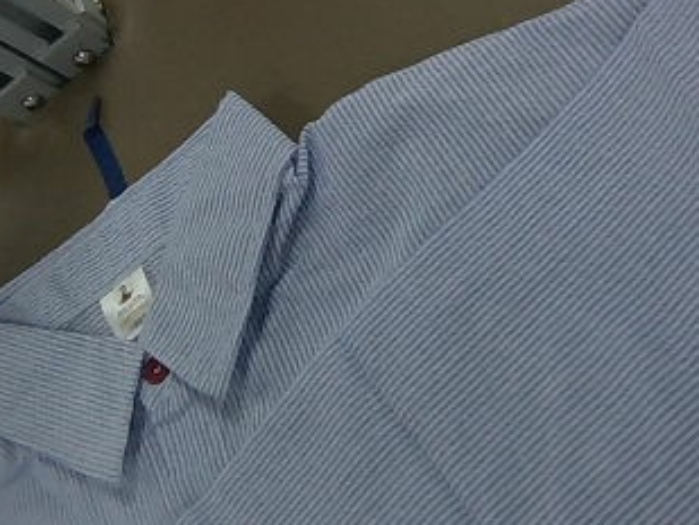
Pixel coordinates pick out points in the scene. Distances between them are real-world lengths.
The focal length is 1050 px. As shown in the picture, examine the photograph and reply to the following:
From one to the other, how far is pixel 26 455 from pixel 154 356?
3.02 inches

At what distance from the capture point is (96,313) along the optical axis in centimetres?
44.1

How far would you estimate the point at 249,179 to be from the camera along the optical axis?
40.0 cm

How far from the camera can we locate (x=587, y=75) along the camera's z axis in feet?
1.172

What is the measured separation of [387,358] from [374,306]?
0.063 ft

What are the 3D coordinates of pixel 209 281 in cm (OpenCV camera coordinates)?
(-5.4, 0.7, 40.3)

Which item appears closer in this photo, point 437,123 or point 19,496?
point 437,123

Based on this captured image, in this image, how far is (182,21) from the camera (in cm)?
45.7

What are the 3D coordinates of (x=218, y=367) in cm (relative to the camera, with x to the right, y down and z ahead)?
(-4.9, 3.9, 39.1)

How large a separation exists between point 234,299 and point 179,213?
0.159 ft

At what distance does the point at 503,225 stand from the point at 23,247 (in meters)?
0.235

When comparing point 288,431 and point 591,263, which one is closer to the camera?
point 591,263

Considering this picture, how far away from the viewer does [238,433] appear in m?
0.391

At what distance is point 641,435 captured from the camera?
31.4cm

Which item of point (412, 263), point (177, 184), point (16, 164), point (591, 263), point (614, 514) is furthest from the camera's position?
point (16, 164)

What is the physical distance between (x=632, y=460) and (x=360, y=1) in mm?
206

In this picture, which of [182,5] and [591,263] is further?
[182,5]

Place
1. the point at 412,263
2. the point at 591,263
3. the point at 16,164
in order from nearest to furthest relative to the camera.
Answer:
the point at 591,263 < the point at 412,263 < the point at 16,164

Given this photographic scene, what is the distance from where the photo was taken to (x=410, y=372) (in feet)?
1.161

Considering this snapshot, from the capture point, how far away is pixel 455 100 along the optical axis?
37.1 cm

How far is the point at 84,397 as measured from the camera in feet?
1.400

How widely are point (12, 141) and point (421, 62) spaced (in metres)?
0.214

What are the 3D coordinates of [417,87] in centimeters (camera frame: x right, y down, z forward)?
(2.5, -6.4, 38.0)
